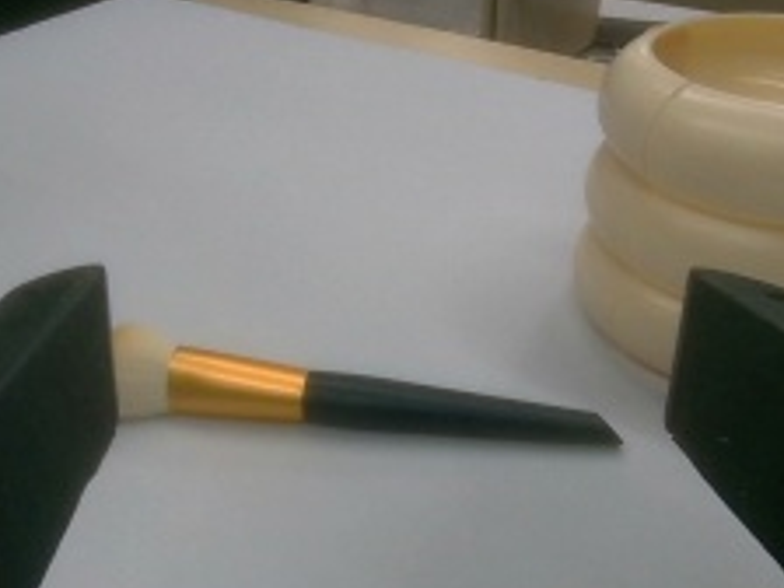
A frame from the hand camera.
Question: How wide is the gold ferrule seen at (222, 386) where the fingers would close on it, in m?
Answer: 0.018 m

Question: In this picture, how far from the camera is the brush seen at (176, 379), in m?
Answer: 0.250 m

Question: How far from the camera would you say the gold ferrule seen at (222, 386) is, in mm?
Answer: 248 mm

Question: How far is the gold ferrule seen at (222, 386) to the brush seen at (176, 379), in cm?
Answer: 1.6 cm

